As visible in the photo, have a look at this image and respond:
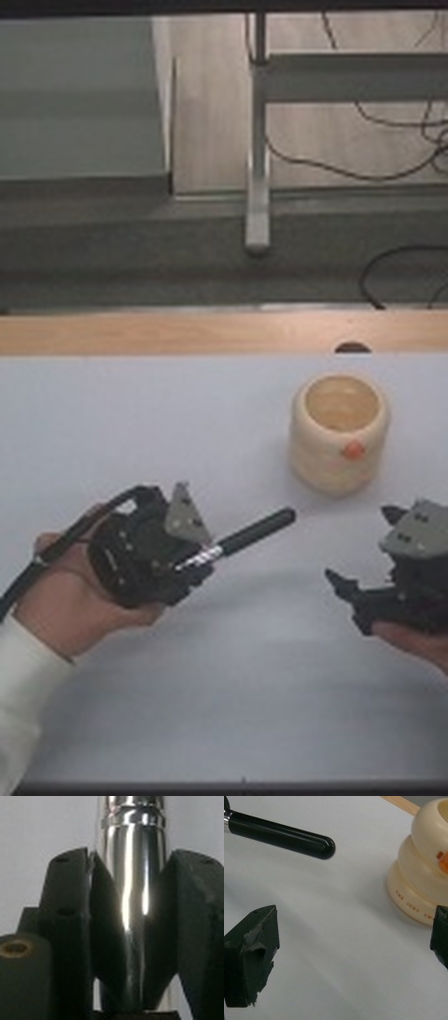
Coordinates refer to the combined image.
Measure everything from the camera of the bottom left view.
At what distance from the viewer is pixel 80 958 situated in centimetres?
7.3

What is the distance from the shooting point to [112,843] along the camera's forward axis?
0.287 ft

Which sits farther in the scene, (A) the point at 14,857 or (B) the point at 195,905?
(A) the point at 14,857

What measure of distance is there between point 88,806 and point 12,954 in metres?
0.132

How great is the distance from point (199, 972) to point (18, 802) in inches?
5.69

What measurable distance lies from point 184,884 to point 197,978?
1.9cm

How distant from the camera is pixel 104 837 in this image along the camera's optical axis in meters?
0.090

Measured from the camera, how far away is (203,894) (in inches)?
2.98

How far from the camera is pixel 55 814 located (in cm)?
19.1

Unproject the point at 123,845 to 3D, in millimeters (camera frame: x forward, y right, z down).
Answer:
(86, 2, -13)

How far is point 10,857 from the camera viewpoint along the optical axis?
0.188 m

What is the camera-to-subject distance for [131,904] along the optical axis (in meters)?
0.084

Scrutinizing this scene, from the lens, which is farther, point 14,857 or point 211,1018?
point 14,857

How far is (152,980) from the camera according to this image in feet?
0.272

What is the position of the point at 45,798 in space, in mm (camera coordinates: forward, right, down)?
(193, -30, -49)

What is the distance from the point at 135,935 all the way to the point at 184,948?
1.0cm

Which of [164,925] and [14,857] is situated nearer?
[164,925]

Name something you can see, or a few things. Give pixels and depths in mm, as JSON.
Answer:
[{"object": "ferrule", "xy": [131, 888], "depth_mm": 85}]
